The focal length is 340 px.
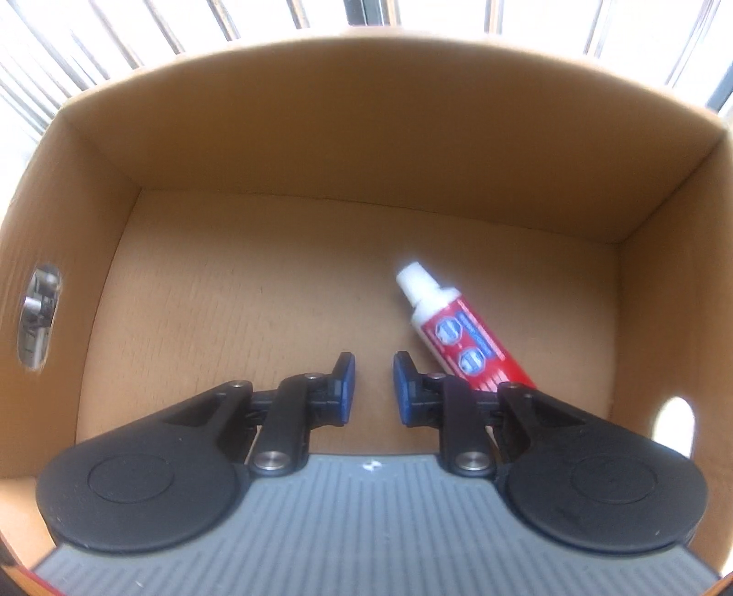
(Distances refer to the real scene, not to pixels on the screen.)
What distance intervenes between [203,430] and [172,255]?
0.476ft

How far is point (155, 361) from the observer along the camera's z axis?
15.9cm

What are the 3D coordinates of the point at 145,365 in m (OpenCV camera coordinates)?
(-0.128, 0.042, 0.159)

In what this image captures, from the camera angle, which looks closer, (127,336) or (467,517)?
(467,517)

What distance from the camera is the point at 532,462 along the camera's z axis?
0.187 feet

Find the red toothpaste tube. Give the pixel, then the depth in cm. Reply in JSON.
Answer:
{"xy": [463, 339], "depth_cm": 12.2}

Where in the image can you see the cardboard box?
(348,138)

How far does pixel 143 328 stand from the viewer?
0.543 ft

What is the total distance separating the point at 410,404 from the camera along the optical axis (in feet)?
0.32

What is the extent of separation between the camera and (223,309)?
0.16 m

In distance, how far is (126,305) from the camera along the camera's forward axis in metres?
0.17

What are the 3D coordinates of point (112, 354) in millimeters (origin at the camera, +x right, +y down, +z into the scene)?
(-160, 39, 163)

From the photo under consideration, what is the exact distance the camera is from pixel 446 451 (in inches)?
2.56

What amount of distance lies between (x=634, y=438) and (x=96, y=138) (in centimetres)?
26.4

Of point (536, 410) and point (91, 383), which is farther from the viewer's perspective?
point (91, 383)

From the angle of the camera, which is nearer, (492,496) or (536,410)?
(492,496)

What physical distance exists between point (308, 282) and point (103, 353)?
0.477 ft

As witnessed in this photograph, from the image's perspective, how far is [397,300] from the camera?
15.8 cm

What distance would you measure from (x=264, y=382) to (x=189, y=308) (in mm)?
59
